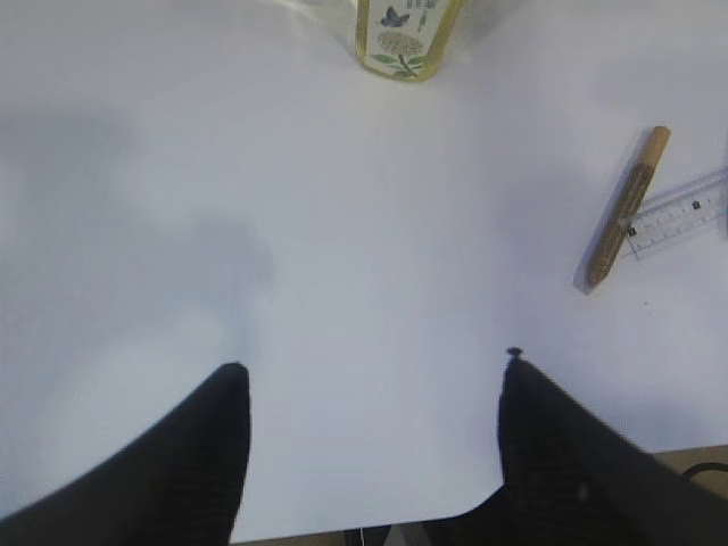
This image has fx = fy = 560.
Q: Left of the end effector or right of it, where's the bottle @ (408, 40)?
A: Right.
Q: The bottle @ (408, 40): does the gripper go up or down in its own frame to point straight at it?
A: Up.
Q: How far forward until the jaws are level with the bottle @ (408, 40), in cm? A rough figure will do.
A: 26 cm.
